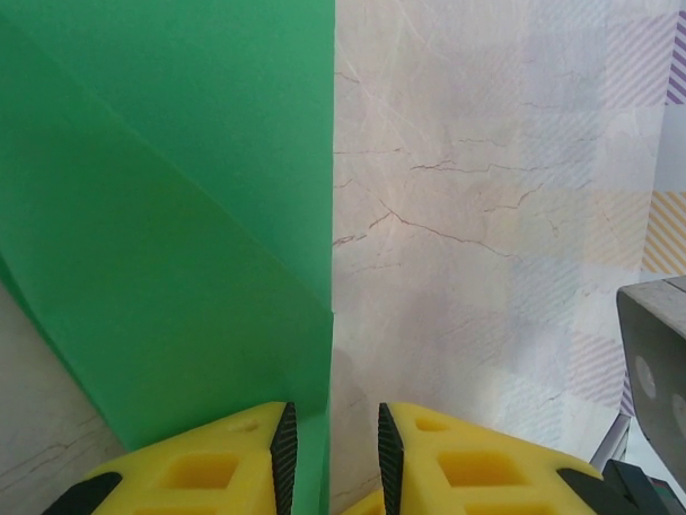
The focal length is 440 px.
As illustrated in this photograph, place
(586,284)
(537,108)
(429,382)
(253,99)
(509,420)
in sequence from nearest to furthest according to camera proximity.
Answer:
(253,99) → (429,382) → (537,108) → (509,420) → (586,284)

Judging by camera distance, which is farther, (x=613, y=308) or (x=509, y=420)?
(x=613, y=308)

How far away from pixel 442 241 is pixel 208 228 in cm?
9.0

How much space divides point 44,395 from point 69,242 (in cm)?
2.5

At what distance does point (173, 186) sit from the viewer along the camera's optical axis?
76 millimetres

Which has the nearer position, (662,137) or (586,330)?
(586,330)

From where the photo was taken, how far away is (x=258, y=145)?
9.1 cm

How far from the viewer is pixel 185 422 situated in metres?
0.086

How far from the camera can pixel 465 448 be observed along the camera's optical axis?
70 millimetres

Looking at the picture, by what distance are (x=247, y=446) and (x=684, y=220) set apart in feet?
1.772

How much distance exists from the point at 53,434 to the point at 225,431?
0.027 meters

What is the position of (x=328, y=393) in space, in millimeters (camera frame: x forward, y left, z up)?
(114, 4, -35)

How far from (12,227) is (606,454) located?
53.8 cm

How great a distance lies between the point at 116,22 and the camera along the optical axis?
67mm

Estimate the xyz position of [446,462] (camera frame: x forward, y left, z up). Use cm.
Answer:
(6.8, -1.6, -3.1)

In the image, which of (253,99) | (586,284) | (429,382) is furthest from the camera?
(586,284)

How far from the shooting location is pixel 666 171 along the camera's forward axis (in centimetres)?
46.2

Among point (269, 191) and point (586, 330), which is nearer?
point (269, 191)

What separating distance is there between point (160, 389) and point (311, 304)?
3.8cm

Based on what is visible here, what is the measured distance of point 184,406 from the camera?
8.5cm

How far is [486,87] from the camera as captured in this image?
157 mm

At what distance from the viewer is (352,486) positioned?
0.438 ft

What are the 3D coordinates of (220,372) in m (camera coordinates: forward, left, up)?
(0.089, 0.025, -0.023)
